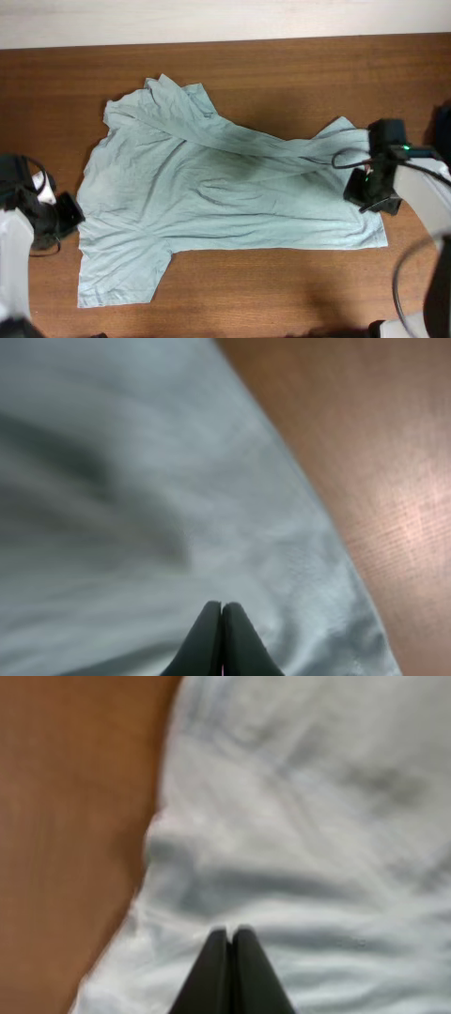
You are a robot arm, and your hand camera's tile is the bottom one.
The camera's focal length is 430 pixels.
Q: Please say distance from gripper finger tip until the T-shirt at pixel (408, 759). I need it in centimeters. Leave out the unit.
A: 11.9
